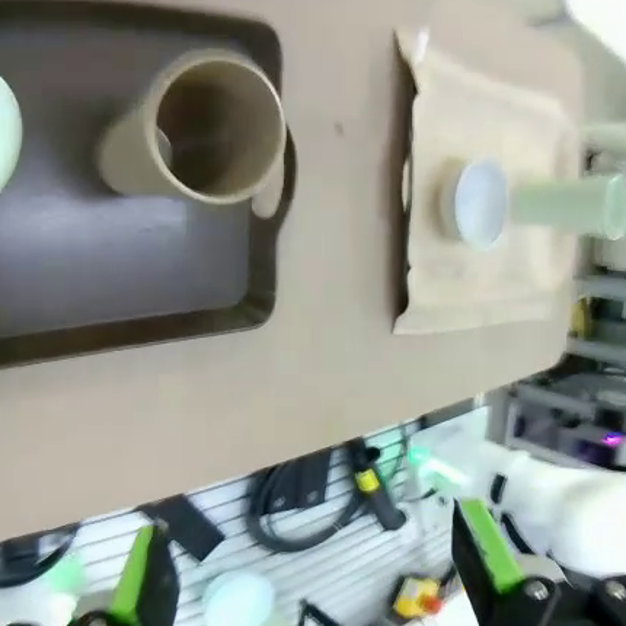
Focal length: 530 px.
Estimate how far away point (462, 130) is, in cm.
64.4
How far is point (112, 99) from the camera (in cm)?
37.0
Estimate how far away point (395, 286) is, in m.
0.633
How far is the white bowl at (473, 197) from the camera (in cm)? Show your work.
Real span ≈ 10.9 cm
Edges: (474, 162), (474, 248)
Span in pixels = 248 - 162 = 86 px
Distance = focal length × real span / span in pixels = 530 × 10.9 / 86 = 67.2 cm
